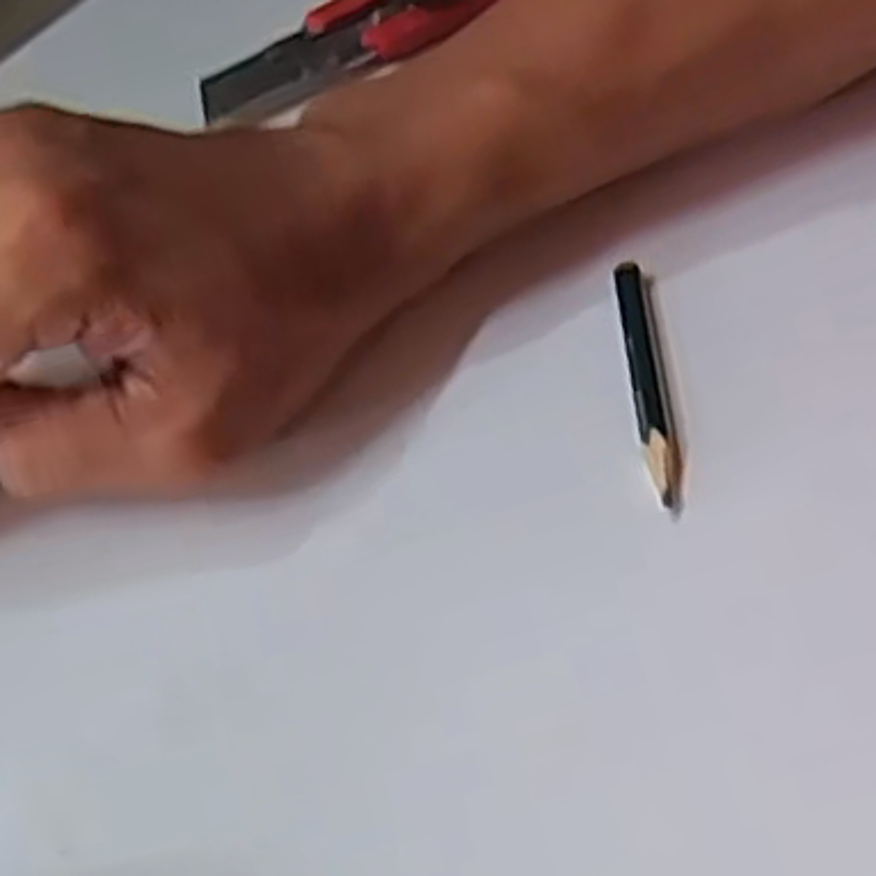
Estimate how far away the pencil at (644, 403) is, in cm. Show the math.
Edges: (626, 262), (673, 513)
Real size parallel to the image plane ≈ 6.2 cm
Size in the image = √((673 - 626)² + (513 - 262)²) = 255 px
Focal length ≈ 1310 px
Depth = focal length · real size / size in the image = 1310 · 6.2 / 255 = 31.9 cm
